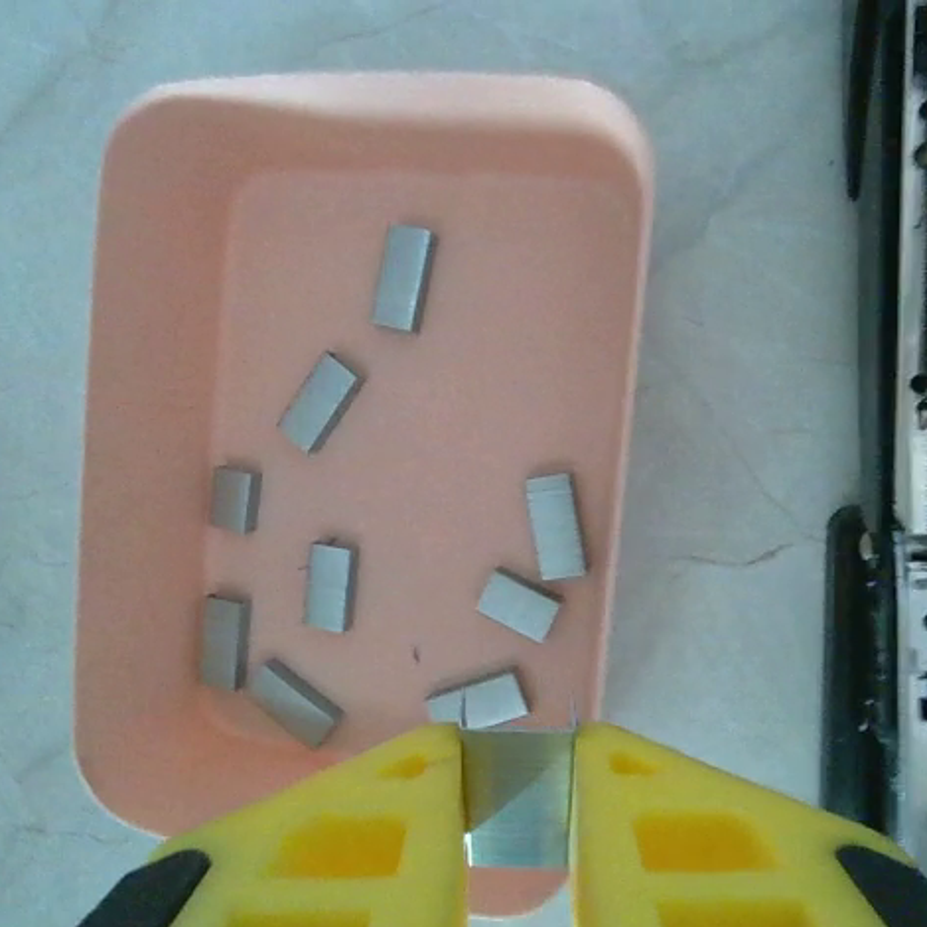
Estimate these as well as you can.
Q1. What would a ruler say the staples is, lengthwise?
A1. Around 2.4 cm long.

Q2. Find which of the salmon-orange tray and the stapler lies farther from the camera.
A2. The salmon-orange tray is the farther one.

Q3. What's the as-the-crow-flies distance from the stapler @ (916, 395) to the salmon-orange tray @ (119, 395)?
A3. Around 18.5 cm, point to point.

